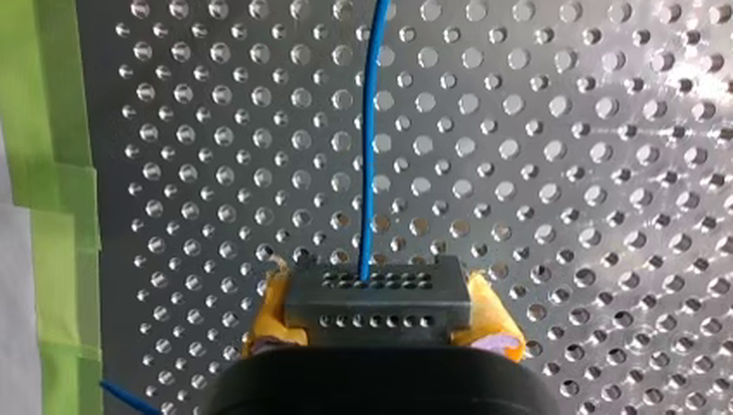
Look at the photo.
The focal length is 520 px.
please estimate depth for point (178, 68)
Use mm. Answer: 257 mm
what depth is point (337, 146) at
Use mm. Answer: 254 mm
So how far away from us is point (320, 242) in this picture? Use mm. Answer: 269 mm
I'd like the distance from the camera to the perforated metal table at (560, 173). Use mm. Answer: 242 mm
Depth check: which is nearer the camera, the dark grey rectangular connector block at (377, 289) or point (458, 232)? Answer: the dark grey rectangular connector block at (377, 289)
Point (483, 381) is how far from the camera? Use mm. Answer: 79 mm
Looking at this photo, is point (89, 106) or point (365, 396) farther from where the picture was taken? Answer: point (89, 106)
